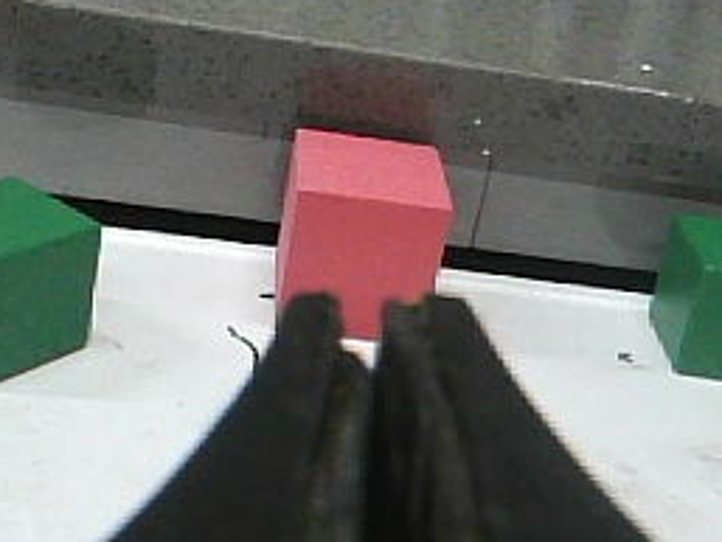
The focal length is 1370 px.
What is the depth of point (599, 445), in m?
0.493
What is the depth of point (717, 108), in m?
0.580
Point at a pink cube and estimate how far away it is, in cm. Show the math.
Position in the image: (366, 231)
Endpoints: (282, 225), (444, 248)
Apparent span = sqrt((444 - 282)^2 + (248 - 225)^2) = 164 px
Physical span: about 6.1 cm
Distance = focal length * physical span / apparent span = 1370 * 6.1 / 164 = 51.0 cm
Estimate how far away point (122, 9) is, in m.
0.557
